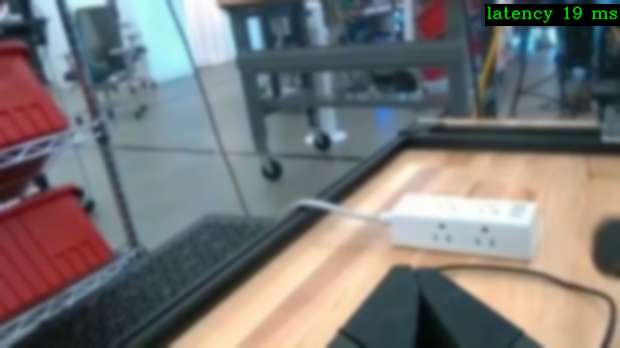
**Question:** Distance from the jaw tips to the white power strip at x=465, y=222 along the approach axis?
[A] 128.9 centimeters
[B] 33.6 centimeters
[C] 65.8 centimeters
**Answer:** [B] 33.6 centimeters

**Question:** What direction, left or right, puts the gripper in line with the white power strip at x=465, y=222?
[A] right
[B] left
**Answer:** [A] right

